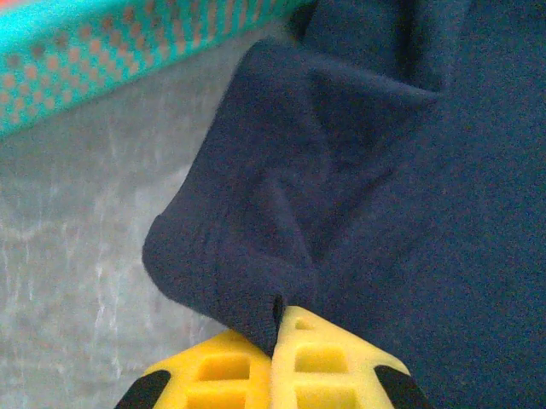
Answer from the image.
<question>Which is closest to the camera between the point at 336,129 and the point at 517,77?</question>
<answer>The point at 336,129.</answer>
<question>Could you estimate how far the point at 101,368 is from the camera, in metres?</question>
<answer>0.194 metres.</answer>
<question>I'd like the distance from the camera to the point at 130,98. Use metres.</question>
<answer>0.220 metres.</answer>
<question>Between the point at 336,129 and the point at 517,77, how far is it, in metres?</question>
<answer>0.138 metres.</answer>
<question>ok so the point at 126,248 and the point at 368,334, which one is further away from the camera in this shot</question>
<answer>The point at 126,248.</answer>
